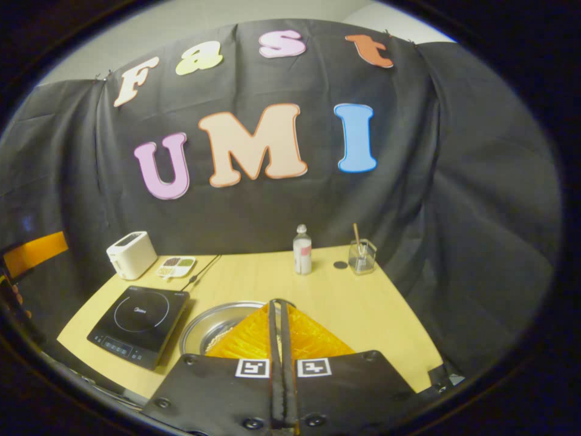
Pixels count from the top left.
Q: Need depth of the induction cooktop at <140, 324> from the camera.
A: 328 mm
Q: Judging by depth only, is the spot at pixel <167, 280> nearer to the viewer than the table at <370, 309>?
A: no
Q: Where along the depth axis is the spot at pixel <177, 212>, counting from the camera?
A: 719 mm
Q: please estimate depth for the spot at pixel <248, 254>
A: 832 mm
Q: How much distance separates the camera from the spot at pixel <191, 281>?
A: 601 mm
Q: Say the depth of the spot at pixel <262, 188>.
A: 720 mm
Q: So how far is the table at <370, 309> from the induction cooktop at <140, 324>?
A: 637 mm
